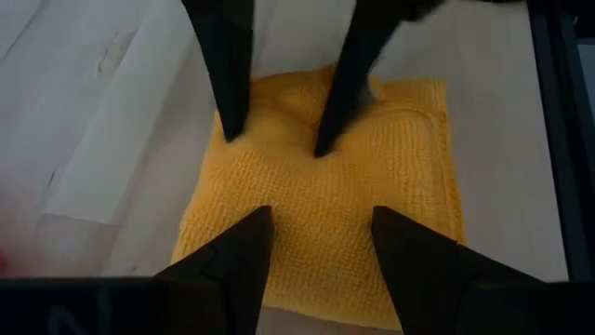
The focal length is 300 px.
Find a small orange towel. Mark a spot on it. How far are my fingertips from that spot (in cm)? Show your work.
Where the fingertips would meet: at (327, 222), depth ≈ 11.0 cm
Small orange towel: at (387, 167), depth ≈ 11.7 cm
Ahead = object depth - fingertip depth = 11.7 - 11.0 = 0.7 cm
Right of the fingertips ≈ 2.4 cm
Down from the fingertips ≈ -2.0 cm
Distance = sqrt(ahead^2 + right^2 + down^2) = sqrt(0.7^2 + 2.4^2 + (-2.0)^2) = 3.2 cm
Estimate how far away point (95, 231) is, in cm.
14.6
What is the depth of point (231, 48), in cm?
12.1
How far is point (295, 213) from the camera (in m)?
0.115
